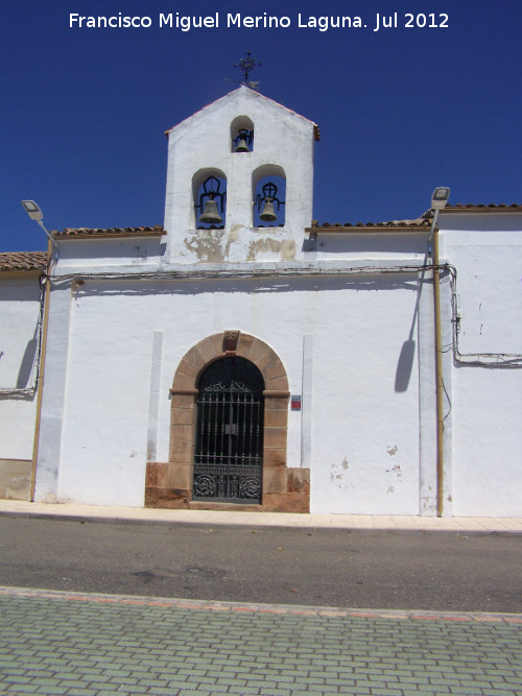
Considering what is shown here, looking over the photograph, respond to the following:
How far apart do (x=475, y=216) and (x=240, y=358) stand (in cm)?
465

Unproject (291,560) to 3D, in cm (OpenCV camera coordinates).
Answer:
(34, 237, 691)

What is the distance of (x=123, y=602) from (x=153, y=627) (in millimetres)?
703

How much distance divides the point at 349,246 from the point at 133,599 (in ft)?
23.6

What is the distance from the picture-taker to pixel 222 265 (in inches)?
427

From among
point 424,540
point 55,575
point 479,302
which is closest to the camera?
point 55,575

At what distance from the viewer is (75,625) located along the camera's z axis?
4.48 m

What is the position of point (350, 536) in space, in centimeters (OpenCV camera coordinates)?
(123, 260, 855)

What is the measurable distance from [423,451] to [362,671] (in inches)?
254

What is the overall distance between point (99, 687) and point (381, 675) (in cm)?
163

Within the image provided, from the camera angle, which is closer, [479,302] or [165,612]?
[165,612]

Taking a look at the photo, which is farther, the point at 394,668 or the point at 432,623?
the point at 432,623

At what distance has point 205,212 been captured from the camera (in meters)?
11.0

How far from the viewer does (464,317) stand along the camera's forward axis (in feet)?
33.6

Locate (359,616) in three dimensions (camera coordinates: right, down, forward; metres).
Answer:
(0.77, 2.08, 4.82)

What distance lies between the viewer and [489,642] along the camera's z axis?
4.24 metres

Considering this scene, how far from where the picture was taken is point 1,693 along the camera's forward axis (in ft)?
10.9

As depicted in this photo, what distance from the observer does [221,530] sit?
8891 millimetres

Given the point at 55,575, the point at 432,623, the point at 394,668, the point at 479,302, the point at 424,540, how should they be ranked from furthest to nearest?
the point at 479,302
the point at 424,540
the point at 55,575
the point at 432,623
the point at 394,668

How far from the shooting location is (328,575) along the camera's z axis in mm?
6266

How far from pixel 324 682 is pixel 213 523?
562cm

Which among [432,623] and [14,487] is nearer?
[432,623]

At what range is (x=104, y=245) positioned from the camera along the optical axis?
1144 cm
